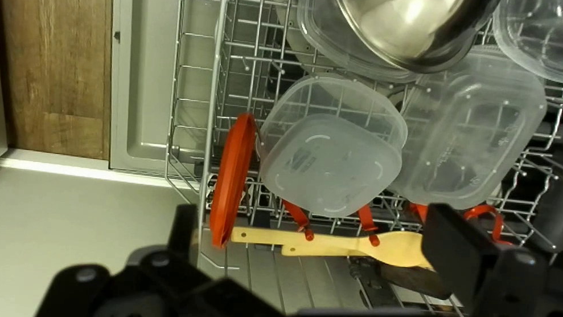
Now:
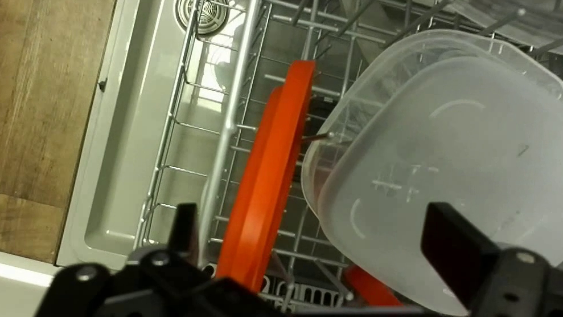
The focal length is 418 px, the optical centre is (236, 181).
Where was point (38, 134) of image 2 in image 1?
[69, 63]
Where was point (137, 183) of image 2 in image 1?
[156, 107]
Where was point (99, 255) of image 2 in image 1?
[140, 161]
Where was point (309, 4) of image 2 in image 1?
[257, 27]
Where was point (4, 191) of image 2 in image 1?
[54, 111]
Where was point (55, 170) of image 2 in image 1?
[89, 91]
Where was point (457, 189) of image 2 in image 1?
[324, 169]
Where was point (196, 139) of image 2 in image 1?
[195, 72]
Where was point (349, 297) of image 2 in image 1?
[280, 213]
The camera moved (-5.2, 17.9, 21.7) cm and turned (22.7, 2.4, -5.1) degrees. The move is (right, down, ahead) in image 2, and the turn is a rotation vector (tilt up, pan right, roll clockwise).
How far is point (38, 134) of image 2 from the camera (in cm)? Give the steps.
Match in image 1: (69, 63)
Lens distortion: small
Without the rotation = (69, 63) rotated by (-22.7, -2.4, 5.1) degrees = (59, 216)
Parallax in y = 216 - 134 = 82 px
Pixels from centre = 216 - 181 = 35 px
Depth = (focal length · move down - pixels from centre · move ahead) / parallax = (418 · 17.9 - 35 · 21.7) / 82 = (7482.2 - 759.5) / 82 = 6722.7 / 82 = 82.0 cm
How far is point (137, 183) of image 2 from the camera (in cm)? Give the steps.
Match in image 1: (156, 107)
Lens distortion: small
Without the rotation = (156, 107) rotated by (-22.7, -2.4, 5.1) degrees = (136, 267)
Parallax in y = 267 - 183 = 84 px
Pixels from centre = 267 - 181 = 86 px
Depth = (focal length · move down - pixels from centre · move ahead) / parallax = (418 · 17.9 - 86 · 21.7) / 84 = (7482.2 - 1866.2) / 84 = 5616 / 84 = 66.9 cm
